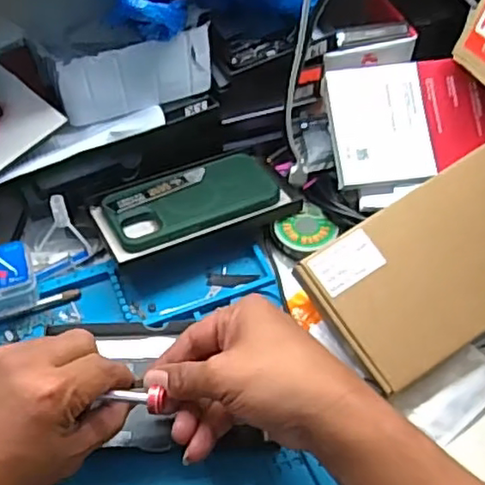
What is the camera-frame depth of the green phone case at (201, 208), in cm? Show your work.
Edges: (110, 226), (271, 171)
Real size across the view ≈ 15.2 cm
Size in the image = √((271 - 110)² + (226 - 171)²) = 170 px
Focal length ≈ 630 px
Distance from the camera = focal length · real size / size in the image = 630 · 15.2 / 170 = 56.3 cm
